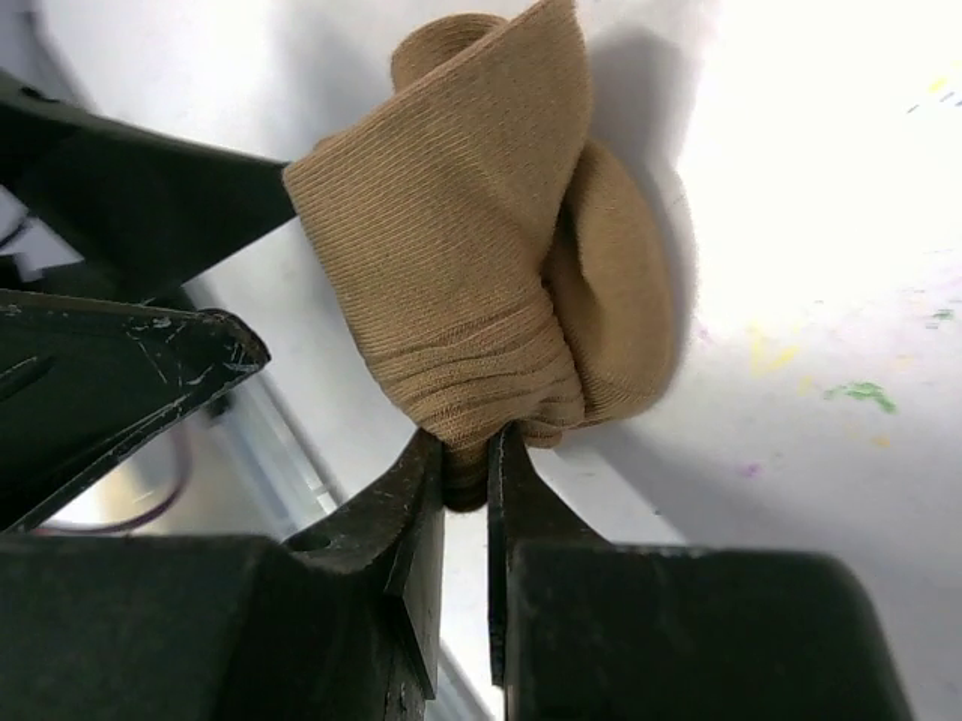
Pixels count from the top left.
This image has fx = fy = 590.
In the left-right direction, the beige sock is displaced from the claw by 4 mm to the right.
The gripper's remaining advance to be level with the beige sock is 8 mm.
